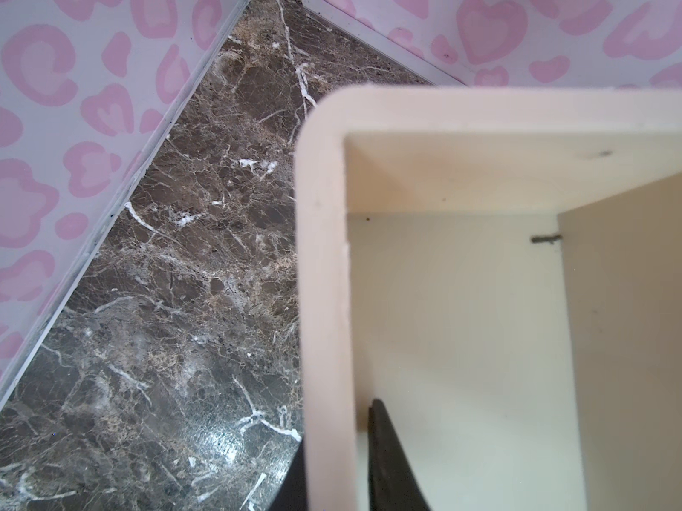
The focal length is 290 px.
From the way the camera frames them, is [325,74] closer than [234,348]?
No

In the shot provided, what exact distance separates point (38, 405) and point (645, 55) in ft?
2.160

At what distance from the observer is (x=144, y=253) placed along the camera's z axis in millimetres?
315

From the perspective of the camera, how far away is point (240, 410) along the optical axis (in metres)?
0.306

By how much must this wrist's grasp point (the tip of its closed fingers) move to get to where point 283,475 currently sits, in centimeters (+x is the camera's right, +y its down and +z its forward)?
(-6.3, 16.5, 20.7)

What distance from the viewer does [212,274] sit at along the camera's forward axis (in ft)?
1.028

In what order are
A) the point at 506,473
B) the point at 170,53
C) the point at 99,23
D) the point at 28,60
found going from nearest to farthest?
1. the point at 506,473
2. the point at 28,60
3. the point at 99,23
4. the point at 170,53

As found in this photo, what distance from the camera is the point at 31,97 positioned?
0.257 m

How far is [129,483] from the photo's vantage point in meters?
0.301

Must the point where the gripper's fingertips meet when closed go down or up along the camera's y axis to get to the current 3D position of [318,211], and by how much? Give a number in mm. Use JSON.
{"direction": "up", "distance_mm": 58}

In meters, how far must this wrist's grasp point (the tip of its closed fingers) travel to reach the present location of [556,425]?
0.097

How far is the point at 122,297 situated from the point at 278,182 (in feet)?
0.658

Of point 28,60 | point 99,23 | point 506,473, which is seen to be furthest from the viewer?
point 99,23

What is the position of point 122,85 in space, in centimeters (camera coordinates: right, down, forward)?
(-23.6, -17.3, 31.7)

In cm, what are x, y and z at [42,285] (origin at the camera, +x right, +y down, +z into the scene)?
(-31.6, 2.9, 31.4)

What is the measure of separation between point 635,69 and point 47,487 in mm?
684

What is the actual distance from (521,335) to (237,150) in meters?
0.313

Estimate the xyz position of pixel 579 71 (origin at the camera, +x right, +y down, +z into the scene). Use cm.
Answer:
(23.8, -17.1, 27.6)

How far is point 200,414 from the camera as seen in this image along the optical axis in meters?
0.305

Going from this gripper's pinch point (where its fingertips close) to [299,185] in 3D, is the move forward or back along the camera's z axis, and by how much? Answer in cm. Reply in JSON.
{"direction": "back", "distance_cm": 4.2}

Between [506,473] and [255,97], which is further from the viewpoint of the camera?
[255,97]

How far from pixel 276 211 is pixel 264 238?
0.031 m

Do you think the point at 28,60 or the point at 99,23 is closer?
the point at 28,60

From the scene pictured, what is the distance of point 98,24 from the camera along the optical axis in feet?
0.900

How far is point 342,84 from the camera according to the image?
32.8cm

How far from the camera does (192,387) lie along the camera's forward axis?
1.005ft

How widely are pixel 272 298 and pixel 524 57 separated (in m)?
0.359
